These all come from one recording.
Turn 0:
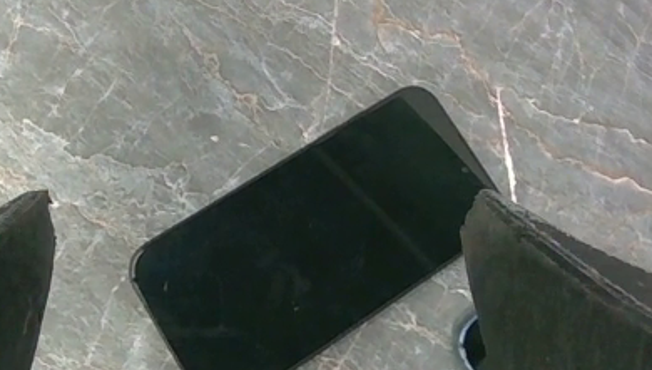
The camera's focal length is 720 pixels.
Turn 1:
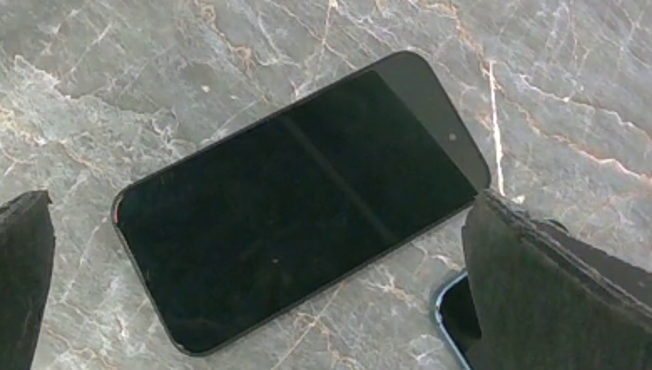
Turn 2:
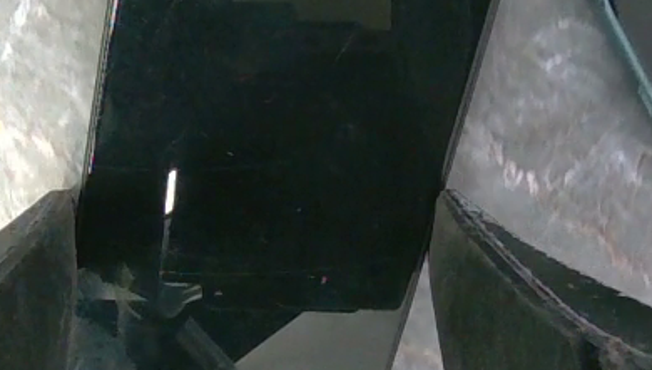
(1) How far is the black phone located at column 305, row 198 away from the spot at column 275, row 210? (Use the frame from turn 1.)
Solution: Close to 1.3 cm.
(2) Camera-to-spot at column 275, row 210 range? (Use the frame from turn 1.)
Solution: The spot at column 275, row 210 sits about 28.8 cm away.
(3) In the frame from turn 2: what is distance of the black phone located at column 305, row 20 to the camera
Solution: It's roughly 13.6 cm from the lens.
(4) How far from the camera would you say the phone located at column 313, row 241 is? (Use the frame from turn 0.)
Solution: Its depth is about 29.1 cm.
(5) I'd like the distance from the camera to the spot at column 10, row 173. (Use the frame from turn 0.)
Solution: The spot at column 10, row 173 sits about 27.7 cm away.
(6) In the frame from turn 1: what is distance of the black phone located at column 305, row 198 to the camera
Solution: Close to 29.1 cm.
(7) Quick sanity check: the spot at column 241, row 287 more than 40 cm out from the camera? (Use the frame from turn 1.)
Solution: No.
